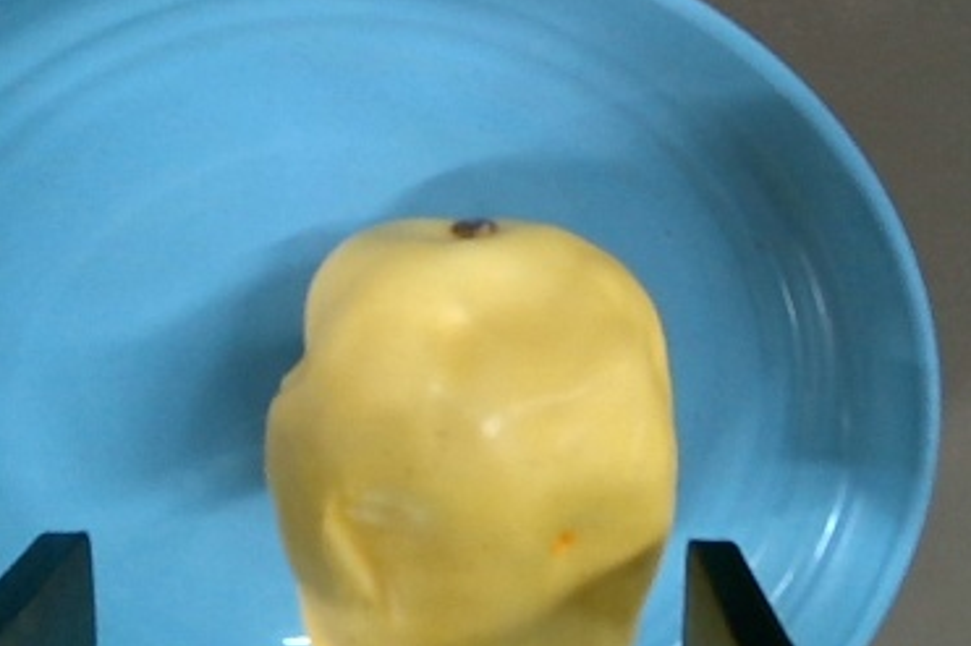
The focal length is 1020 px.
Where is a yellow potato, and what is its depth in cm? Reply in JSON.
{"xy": [472, 477], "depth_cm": 12.8}
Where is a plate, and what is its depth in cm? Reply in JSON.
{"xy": [17, 296], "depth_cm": 16.4}
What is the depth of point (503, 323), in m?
0.134
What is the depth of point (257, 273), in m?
0.167
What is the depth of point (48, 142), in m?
0.154
